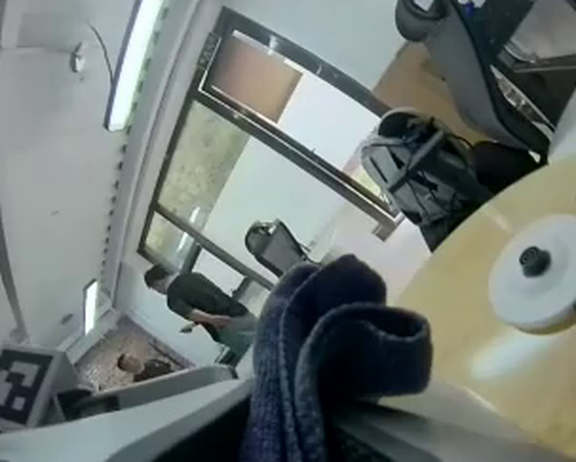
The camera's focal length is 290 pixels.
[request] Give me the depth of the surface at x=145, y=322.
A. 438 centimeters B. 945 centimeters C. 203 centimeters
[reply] A.
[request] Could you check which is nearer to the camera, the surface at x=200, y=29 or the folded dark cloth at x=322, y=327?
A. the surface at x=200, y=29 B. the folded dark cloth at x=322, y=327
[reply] B.
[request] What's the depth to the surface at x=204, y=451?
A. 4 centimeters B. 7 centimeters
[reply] B.
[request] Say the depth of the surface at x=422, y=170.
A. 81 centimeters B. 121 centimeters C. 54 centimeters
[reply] A.
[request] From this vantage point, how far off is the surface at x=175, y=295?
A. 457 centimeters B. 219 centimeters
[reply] B.
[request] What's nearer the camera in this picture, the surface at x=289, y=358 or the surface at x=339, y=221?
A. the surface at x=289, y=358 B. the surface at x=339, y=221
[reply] A.
